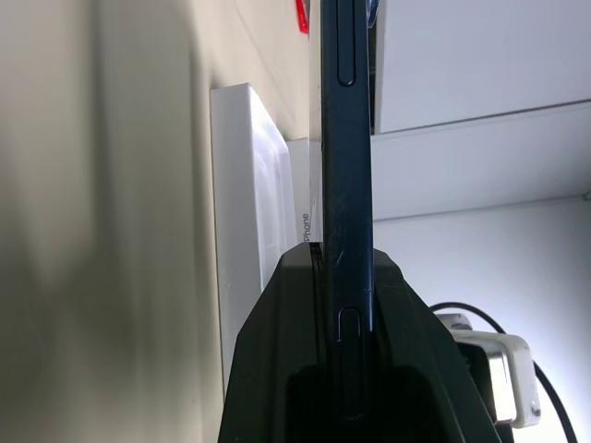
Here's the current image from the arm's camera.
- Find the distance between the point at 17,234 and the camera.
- 9 centimetres
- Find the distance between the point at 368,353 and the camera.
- 6 centimetres
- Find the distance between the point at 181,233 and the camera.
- 16 centimetres
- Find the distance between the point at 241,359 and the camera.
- 6 centimetres
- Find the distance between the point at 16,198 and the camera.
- 9 centimetres
